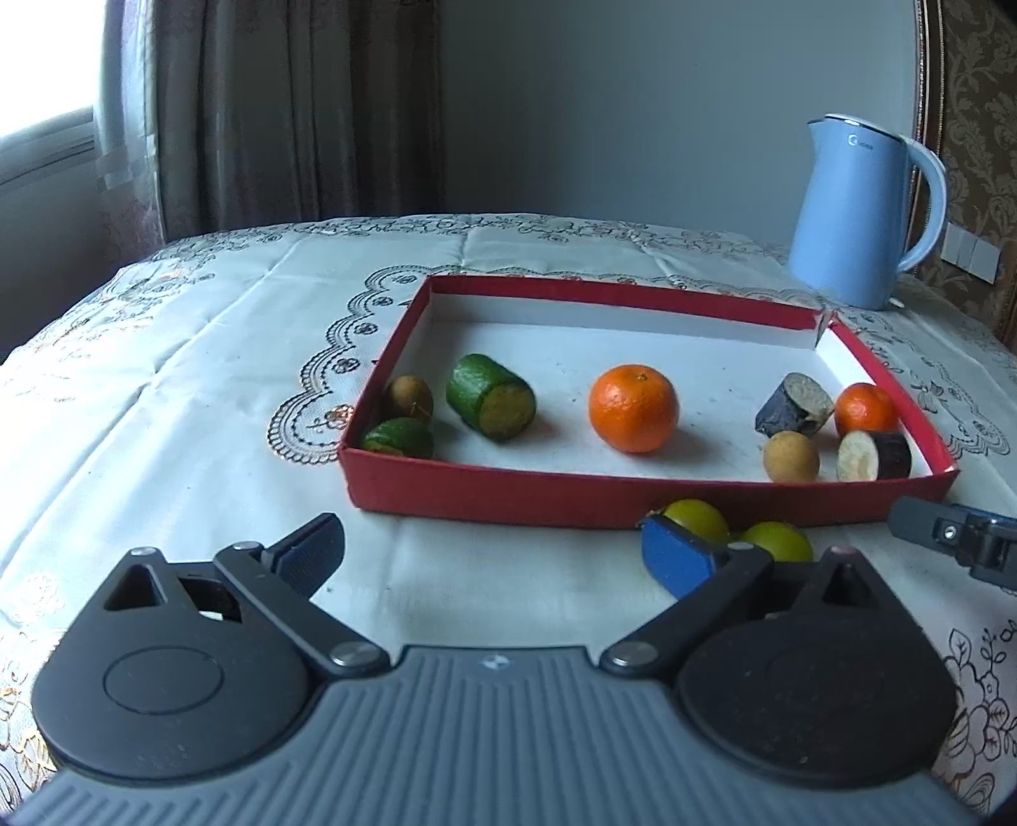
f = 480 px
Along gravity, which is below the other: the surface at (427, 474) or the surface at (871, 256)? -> The surface at (427, 474)
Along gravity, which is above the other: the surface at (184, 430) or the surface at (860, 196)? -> The surface at (860, 196)
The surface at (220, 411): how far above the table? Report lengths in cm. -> Around 0 cm
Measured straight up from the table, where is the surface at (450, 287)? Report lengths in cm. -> Around 3 cm
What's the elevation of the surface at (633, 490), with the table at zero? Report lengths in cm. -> Around 3 cm
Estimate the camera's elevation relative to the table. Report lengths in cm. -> Around 15 cm
